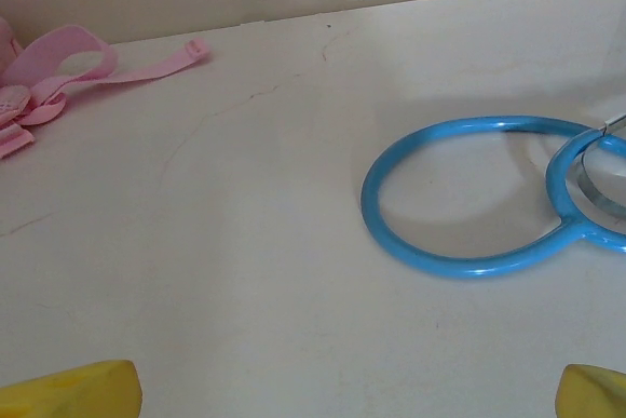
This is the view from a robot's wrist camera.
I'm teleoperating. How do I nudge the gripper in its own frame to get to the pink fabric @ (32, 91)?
left by 24.0 cm / up by 2.6 cm / forward by 26.0 cm
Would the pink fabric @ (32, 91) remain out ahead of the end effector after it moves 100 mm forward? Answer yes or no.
yes
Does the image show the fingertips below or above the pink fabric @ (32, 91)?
below
